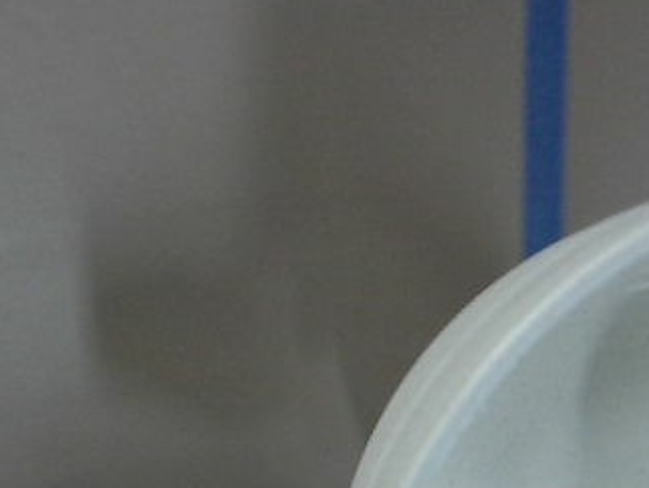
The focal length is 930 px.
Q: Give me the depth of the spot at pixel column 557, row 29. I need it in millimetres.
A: 217 millimetres
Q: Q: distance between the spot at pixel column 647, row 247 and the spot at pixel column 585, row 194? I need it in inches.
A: 2.8 inches
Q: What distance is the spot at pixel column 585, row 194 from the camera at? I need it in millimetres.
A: 225 millimetres
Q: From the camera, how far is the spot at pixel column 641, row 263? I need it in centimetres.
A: 18.4 centimetres
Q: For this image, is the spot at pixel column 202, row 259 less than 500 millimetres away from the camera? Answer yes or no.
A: yes
